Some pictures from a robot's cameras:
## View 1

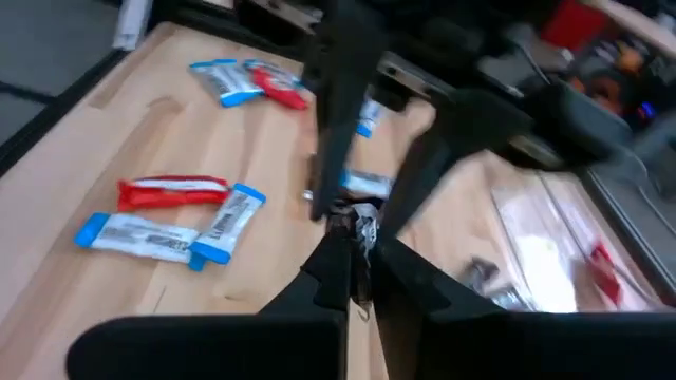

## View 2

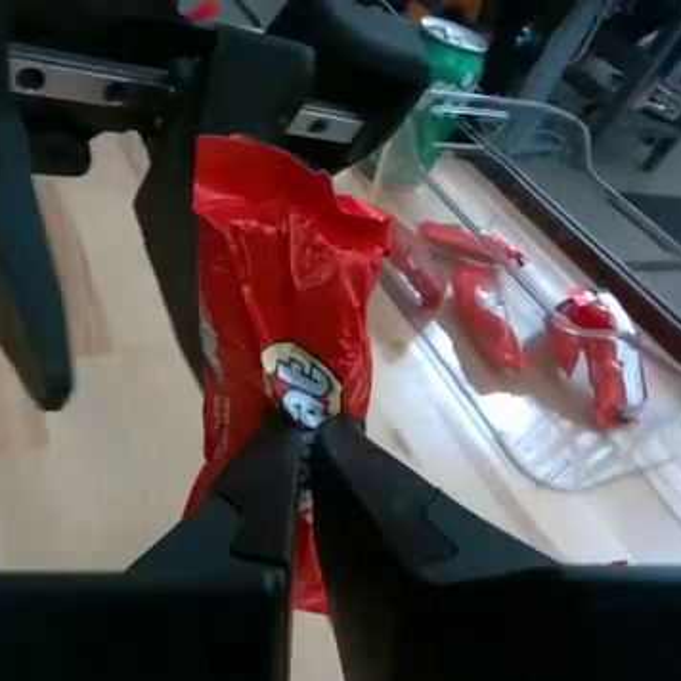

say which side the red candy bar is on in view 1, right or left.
Left.
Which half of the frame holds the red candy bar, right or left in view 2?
Right.
